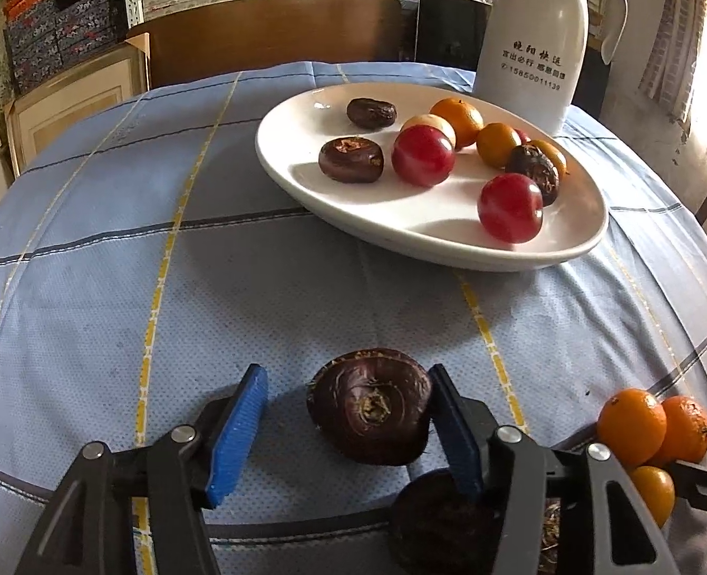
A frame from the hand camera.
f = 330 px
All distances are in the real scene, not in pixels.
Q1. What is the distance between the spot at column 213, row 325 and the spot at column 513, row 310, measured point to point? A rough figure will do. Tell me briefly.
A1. Estimated: 0.15 metres.

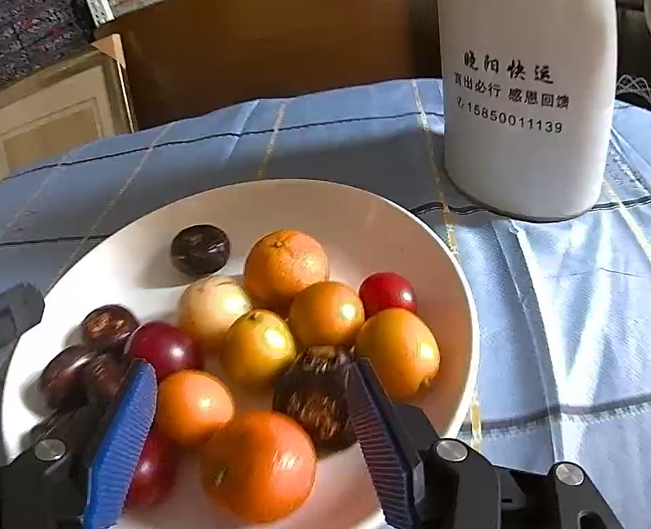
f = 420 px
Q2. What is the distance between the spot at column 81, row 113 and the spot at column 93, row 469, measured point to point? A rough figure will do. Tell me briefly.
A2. Estimated: 1.21 metres.

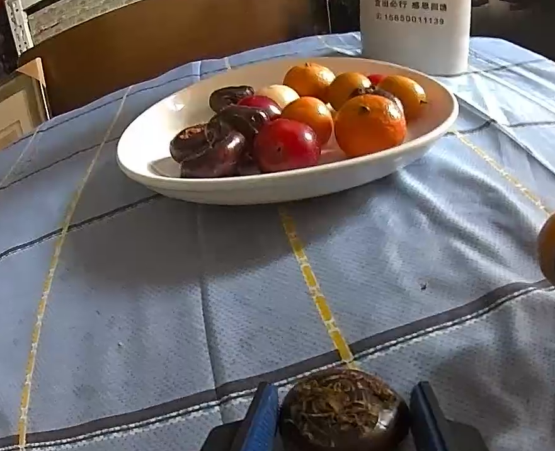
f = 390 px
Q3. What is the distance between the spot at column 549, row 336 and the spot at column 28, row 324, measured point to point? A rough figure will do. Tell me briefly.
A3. Estimated: 0.28 metres.

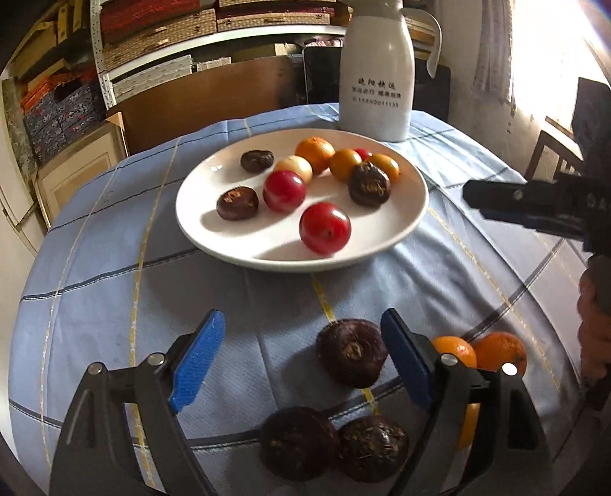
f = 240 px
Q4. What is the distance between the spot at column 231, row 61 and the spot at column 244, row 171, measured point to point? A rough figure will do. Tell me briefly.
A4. Estimated: 1.03 metres.

